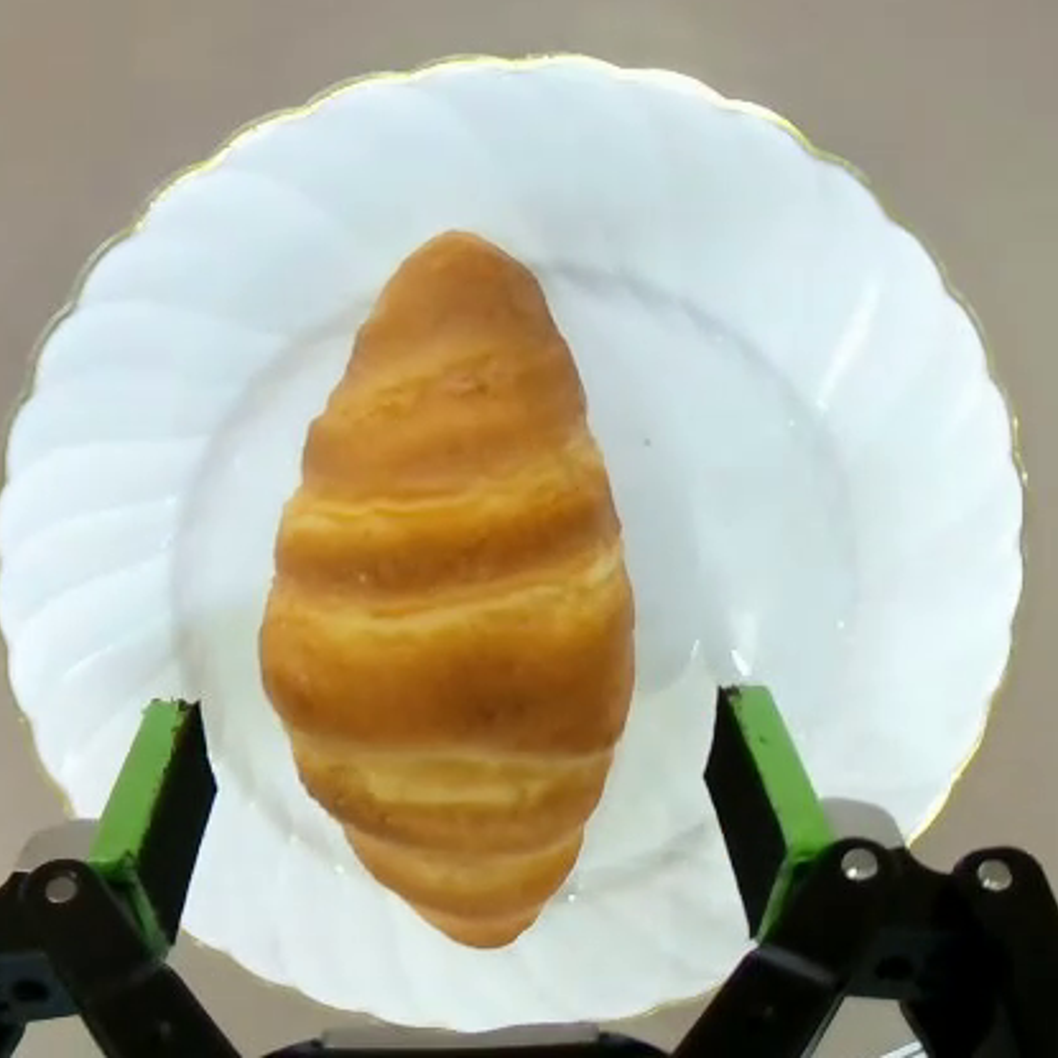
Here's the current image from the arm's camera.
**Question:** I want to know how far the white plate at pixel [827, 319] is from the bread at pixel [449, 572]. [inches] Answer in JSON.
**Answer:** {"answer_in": 3.4}

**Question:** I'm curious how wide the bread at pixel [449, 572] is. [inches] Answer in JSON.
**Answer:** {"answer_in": 2.5}

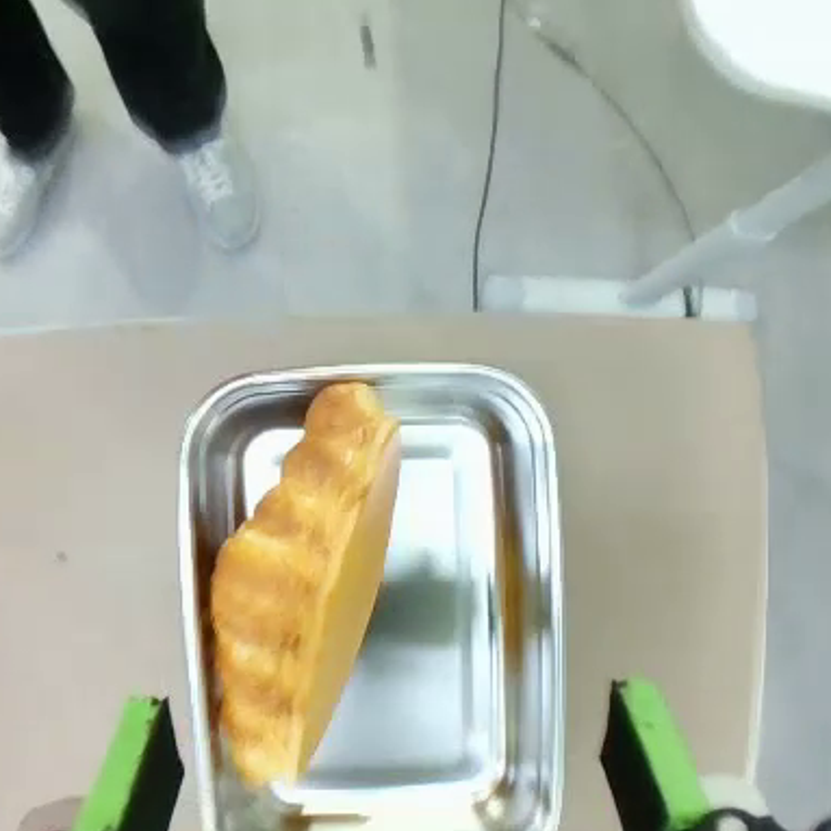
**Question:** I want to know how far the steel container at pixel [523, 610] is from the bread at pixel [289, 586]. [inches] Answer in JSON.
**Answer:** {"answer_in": 3.8}

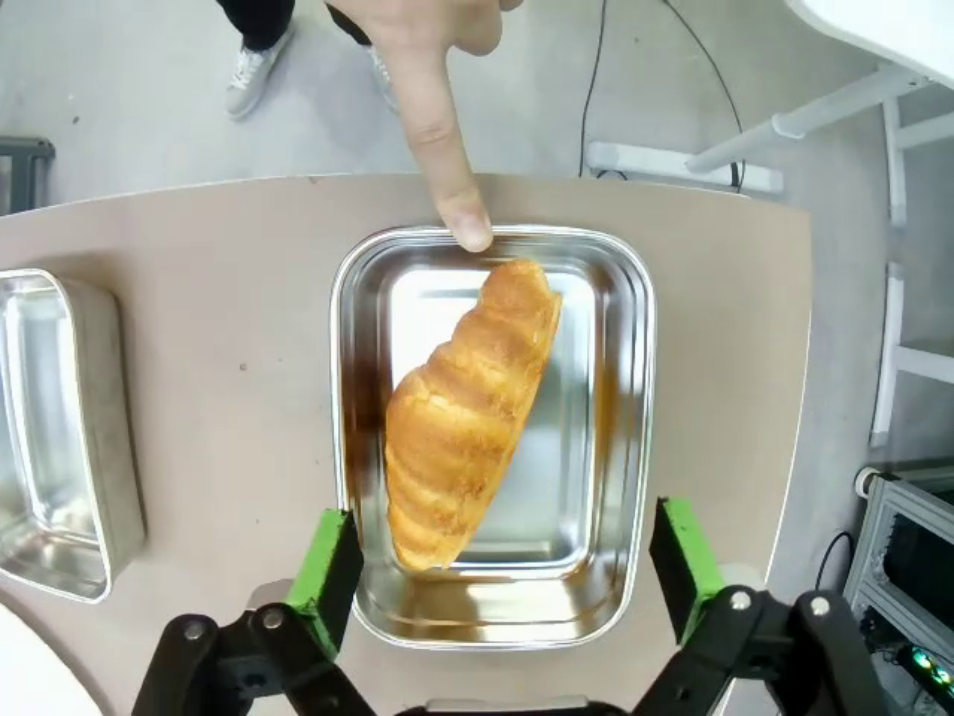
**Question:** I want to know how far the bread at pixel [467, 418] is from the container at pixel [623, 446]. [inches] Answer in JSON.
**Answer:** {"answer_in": 3.1}

